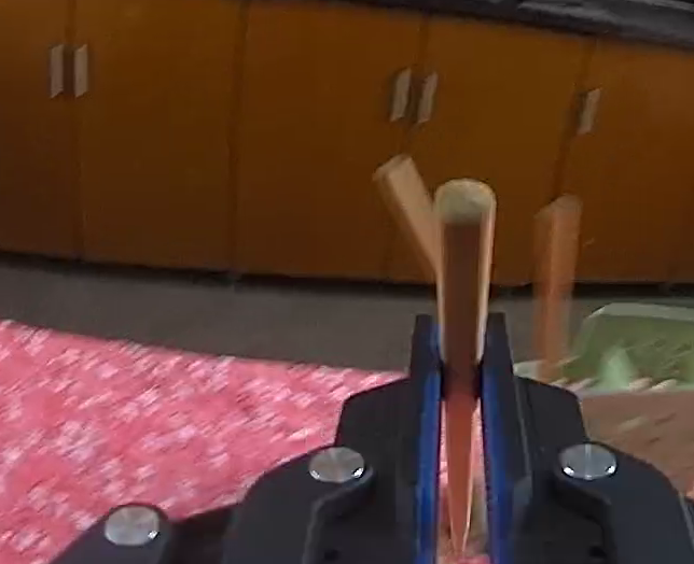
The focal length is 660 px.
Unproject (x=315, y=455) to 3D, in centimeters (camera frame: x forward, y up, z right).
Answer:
(8.4, -2.3, -0.5)

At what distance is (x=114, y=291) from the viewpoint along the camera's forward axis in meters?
1.566

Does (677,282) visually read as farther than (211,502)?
Yes

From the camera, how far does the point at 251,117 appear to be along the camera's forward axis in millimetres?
1389

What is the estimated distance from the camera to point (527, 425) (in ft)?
0.300

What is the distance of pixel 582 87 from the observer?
1376 millimetres

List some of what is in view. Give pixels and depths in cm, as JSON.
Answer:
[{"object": "pale green perforated utensil holder", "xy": [663, 388], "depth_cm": 28.6}, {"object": "wooden chopstick", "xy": [466, 269], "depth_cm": 9.8}, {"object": "red floral table", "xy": [32, 441], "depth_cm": 39.2}]

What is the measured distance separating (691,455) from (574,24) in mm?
1212

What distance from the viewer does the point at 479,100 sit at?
4.551ft

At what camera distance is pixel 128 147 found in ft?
4.628

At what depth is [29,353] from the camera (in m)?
0.457

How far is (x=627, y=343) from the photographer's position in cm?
34.4

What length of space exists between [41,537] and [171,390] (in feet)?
0.491

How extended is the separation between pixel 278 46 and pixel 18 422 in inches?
42.16

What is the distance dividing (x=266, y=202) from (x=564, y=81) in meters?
0.729

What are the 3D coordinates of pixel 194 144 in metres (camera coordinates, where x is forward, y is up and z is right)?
(1.415, 0.291, -0.341)

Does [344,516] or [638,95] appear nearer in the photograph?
[344,516]

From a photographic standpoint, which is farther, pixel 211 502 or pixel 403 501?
pixel 211 502
